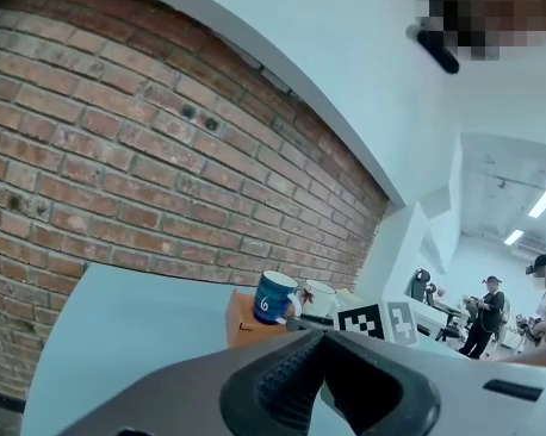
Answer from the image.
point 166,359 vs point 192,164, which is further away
Point 192,164.

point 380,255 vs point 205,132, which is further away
Point 380,255.

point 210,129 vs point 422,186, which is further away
Point 422,186.

